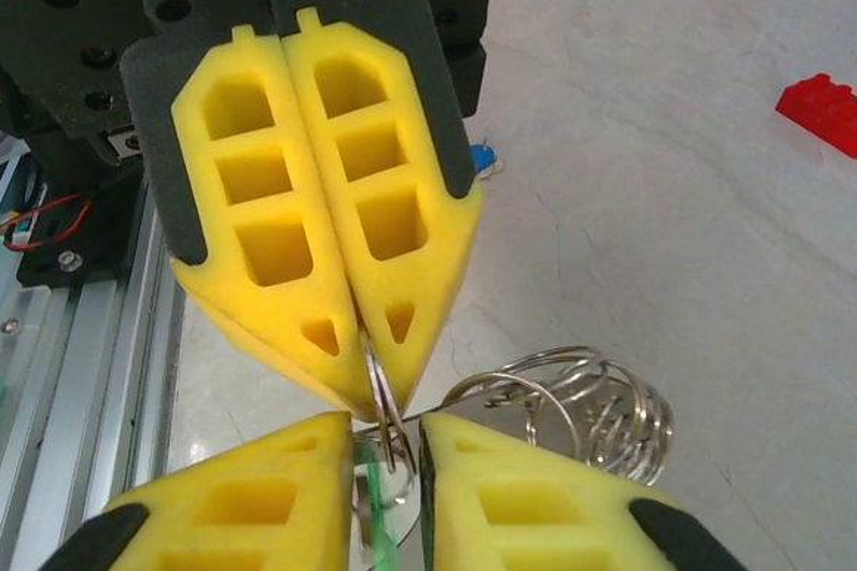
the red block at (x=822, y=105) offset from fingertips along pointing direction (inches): 12.6
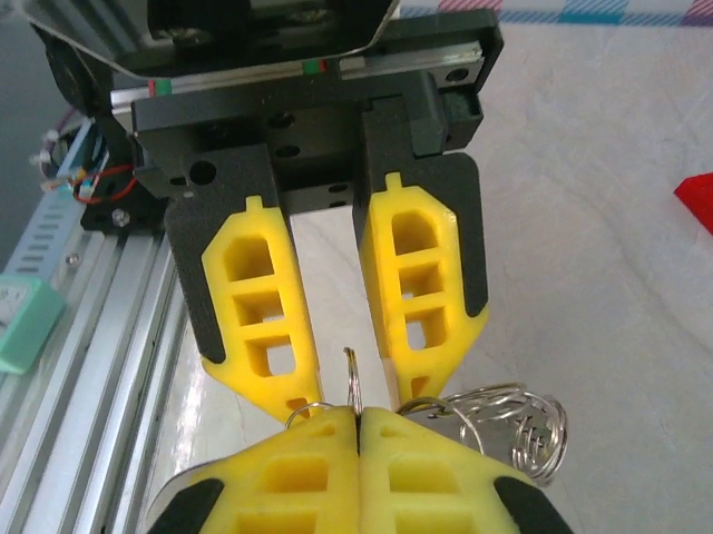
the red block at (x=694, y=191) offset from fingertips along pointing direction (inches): 12.2
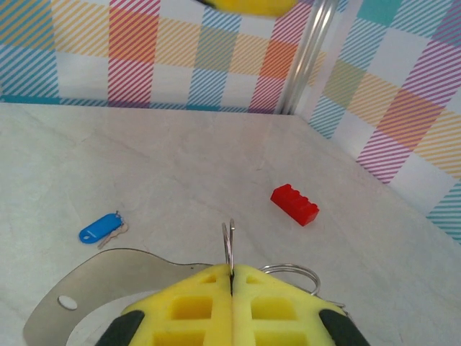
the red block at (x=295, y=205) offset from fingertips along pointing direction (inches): 10.6
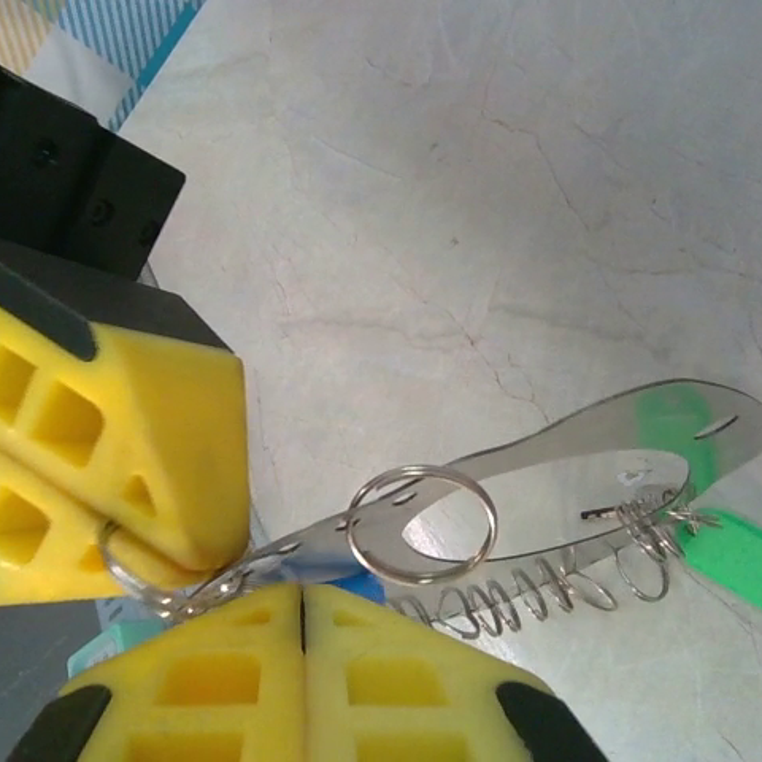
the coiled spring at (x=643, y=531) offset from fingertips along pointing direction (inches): 4.3
